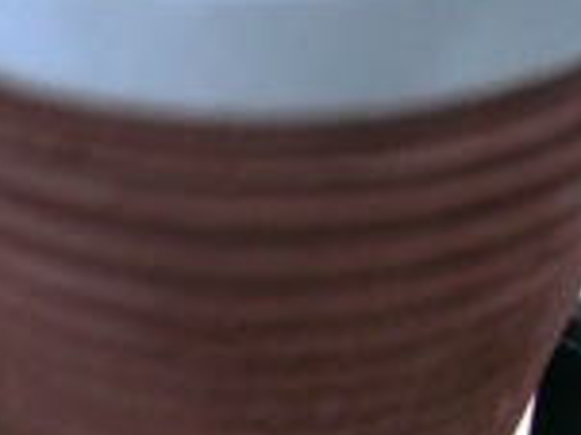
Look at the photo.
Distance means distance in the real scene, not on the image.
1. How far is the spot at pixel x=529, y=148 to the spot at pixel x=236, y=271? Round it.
2 cm
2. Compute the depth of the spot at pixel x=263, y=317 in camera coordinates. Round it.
6 cm
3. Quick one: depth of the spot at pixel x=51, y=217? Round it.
6 cm
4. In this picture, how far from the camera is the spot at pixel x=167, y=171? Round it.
6 cm
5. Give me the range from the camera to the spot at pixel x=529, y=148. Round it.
6 cm
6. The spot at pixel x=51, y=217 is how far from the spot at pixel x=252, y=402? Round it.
2 cm
